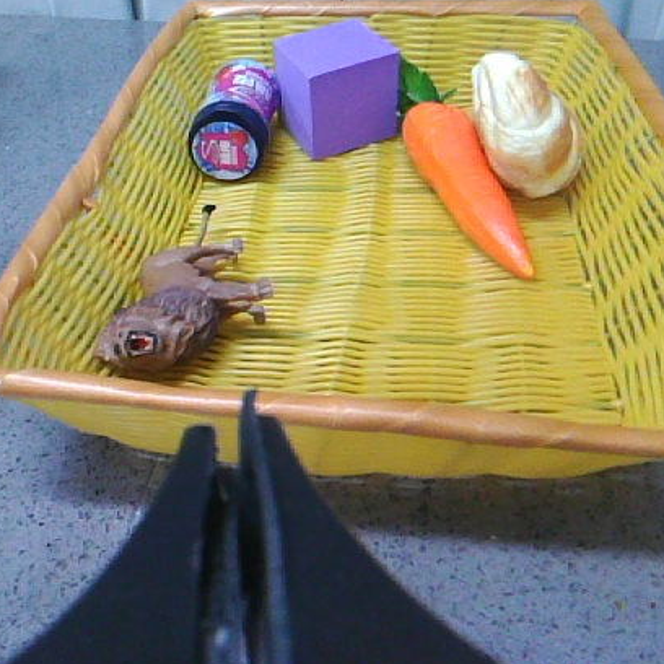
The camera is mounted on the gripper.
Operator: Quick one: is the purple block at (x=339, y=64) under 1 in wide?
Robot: no
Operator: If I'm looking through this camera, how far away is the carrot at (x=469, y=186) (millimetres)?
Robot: 428 mm
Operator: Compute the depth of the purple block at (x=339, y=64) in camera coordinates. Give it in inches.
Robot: 18.8 in
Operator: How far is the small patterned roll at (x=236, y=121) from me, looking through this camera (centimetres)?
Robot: 46.7 cm
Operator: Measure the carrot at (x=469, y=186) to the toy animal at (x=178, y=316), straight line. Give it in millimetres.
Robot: 186 mm
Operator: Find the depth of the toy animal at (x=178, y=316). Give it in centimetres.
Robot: 33.9 cm
